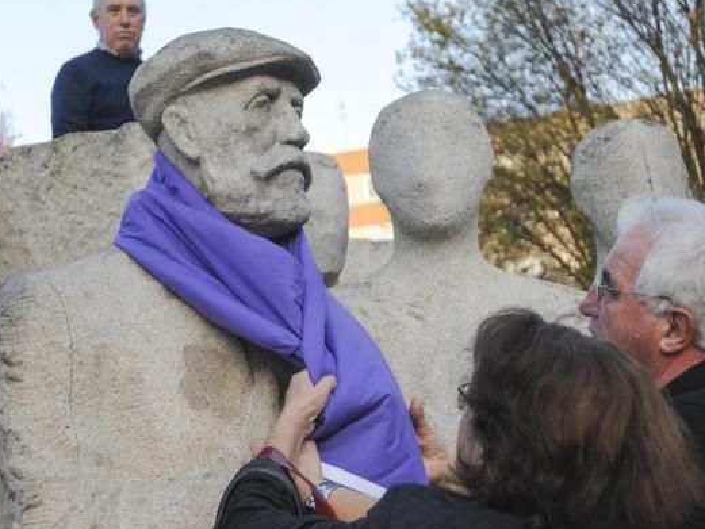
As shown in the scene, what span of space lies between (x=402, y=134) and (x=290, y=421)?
1.64 meters

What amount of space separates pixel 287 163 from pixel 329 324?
1.16 ft

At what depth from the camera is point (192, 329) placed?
3.17 meters

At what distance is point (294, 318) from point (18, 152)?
1.45 meters

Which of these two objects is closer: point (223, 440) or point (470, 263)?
point (223, 440)

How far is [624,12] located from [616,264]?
16436 mm

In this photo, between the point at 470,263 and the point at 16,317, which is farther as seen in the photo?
the point at 470,263

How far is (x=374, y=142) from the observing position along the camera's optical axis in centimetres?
446

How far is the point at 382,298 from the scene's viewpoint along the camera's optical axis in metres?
4.44

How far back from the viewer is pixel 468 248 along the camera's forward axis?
14.7 feet

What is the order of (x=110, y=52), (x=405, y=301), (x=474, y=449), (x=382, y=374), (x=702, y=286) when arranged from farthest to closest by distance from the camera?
(x=110, y=52)
(x=405, y=301)
(x=382, y=374)
(x=702, y=286)
(x=474, y=449)

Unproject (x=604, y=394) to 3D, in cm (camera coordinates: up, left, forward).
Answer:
(-18, -36, 217)

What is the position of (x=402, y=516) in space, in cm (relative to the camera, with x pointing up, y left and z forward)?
(-36, -7, 218)

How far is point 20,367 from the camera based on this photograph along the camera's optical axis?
2941 millimetres

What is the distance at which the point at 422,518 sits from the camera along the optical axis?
2.17 meters

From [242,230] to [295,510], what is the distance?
86 centimetres

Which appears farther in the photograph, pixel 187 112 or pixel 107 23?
pixel 107 23

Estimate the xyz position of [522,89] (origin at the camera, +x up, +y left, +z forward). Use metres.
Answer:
(2.26, -2.21, 20.10)

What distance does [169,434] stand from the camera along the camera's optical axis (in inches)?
121

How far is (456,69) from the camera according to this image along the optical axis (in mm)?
20599

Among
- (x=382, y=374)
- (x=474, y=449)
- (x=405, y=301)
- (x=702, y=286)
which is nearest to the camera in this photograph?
(x=474, y=449)

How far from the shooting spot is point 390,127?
4.41m

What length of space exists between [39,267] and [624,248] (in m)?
1.90
